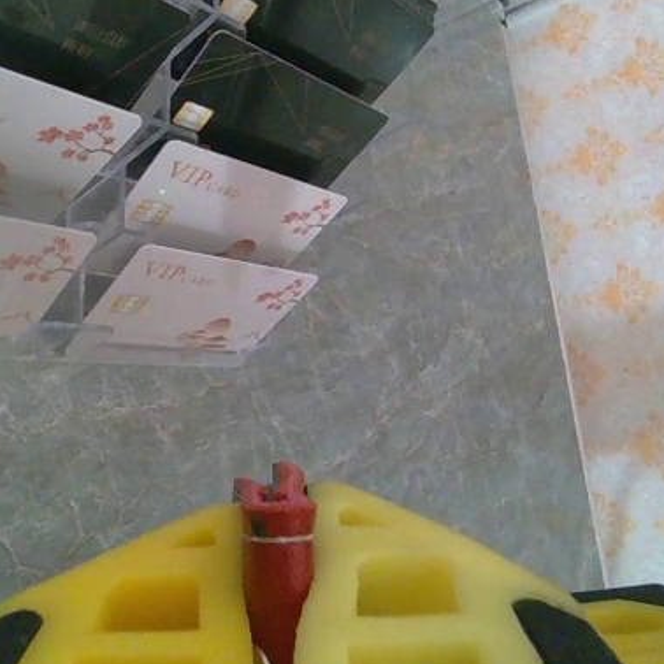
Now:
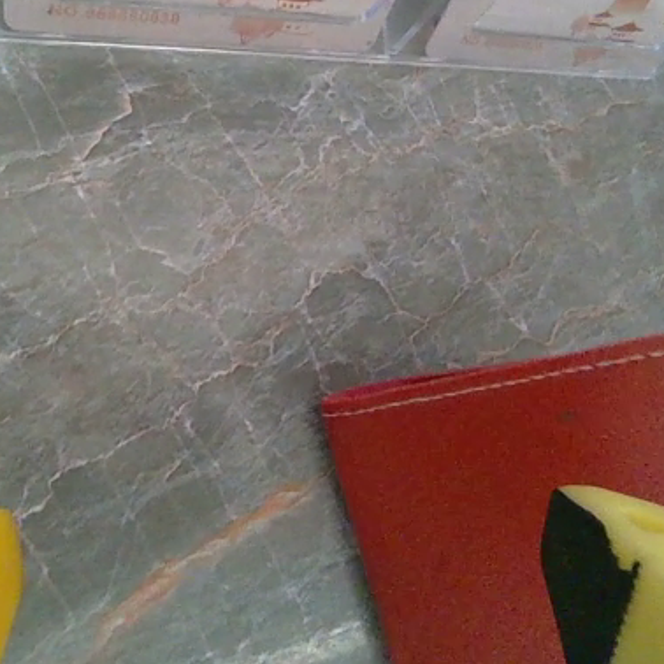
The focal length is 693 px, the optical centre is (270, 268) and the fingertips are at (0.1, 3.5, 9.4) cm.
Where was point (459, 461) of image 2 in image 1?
out of view
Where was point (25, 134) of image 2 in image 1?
out of view
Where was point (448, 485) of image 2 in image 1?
out of view
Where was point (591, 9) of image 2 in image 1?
[190, 328]
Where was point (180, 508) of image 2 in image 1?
out of view
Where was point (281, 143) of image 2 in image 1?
out of view
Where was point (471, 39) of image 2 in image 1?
[102, 345]
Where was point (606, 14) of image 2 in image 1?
[201, 331]
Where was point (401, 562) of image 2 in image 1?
out of view
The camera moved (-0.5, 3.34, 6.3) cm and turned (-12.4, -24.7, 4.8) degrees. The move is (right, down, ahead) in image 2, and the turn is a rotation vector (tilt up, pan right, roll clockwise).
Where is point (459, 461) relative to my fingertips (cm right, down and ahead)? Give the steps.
Same point in image 1: out of view, so can't triangulate
Depth ≈ 14.3 cm
Right of the camera = (x − centre x) × depth ÷ focal length = (459 − 270) × 14.3 ÷ 693 = 3.9 cm
Down from the camera = (y − centre y) × depth ÷ focal length = (461 − 268) × 14.3 ÷ 693 = 4.0 cm
From the fingertips = (right, down, depth) − fingertips = (3.9, 4.0, 14.3) − (0.1, 3.5, 9.4) = (3.8, 0.5, 4.9) cm
Between the fingers? no
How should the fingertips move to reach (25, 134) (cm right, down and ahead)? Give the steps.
Same point in image 1: out of view, so can't triangulate
Depth ≈ 14.2 cm
Right of the camera = (x − centre x) × depth ÷ focal length = (25 − 270) × 14.2 ÷ 693 = -5.0 cm
Down from the camera = (y − centre y) × depth ÷ focal length = (134 − 268) × 14.2 ÷ 693 = -2.7 cm
From the fingertips = (right, down, depth) − fingertips = (-5.0, -2.7, 14.2) − (0.1, 3.5, 9.4) = (-5.1, -6.2, 4.8) cm
Between the fingers? no
